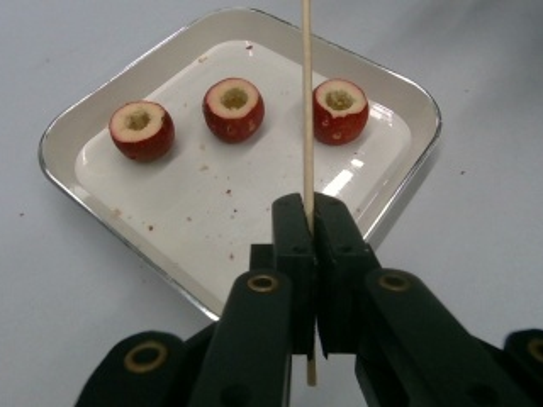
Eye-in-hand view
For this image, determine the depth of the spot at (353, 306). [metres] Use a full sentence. The spot at (353, 306) sits 0.075 metres from the camera.
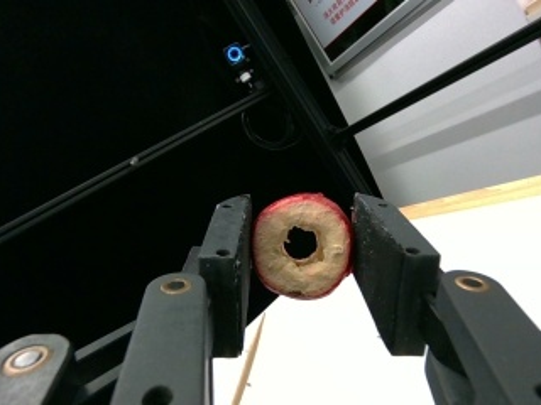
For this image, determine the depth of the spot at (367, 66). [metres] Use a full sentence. The spot at (367, 66) sits 1.573 metres from the camera.
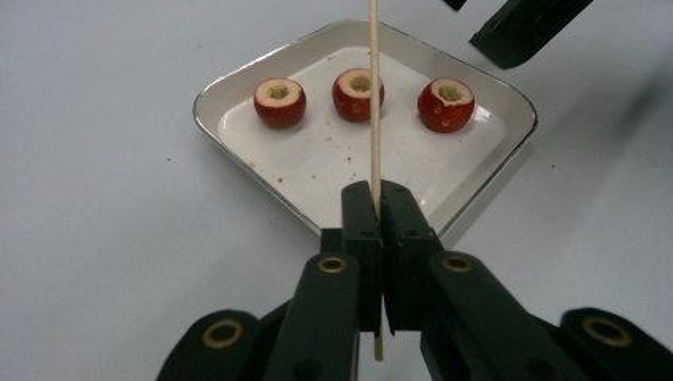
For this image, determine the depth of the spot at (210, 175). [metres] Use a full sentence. The spot at (210, 175) sits 0.180 metres from the camera.
